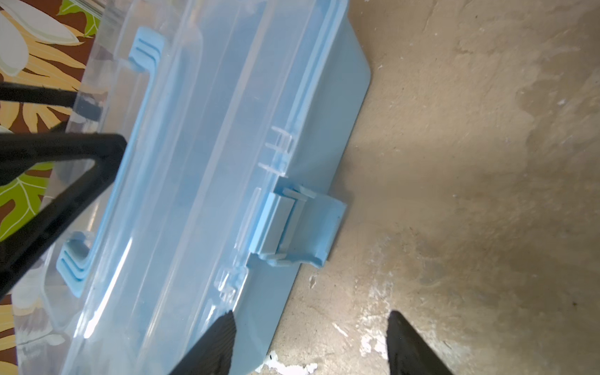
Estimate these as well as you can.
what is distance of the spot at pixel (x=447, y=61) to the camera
15.9 cm

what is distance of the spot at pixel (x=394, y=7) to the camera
18.9 cm

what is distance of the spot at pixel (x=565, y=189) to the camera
11.6 cm

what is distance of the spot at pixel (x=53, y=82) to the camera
59.0 cm

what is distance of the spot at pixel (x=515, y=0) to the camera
14.4 cm

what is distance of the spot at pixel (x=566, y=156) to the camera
11.8 cm

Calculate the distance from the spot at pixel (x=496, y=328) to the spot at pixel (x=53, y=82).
89.3 cm

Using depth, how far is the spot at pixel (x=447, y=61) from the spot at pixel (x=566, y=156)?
8.5 cm

